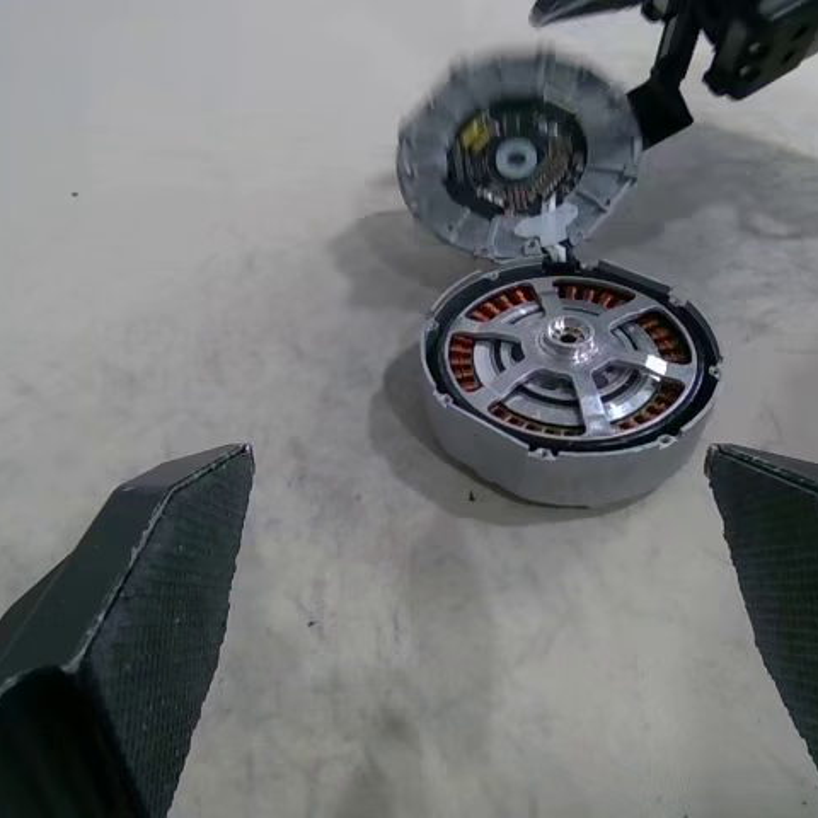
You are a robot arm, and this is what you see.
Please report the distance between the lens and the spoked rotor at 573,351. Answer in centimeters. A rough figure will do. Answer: 20cm
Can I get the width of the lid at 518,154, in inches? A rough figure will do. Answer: 3in
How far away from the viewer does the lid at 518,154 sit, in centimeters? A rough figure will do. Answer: 24cm
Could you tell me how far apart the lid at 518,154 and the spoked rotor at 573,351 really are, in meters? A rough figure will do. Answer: 0.09m
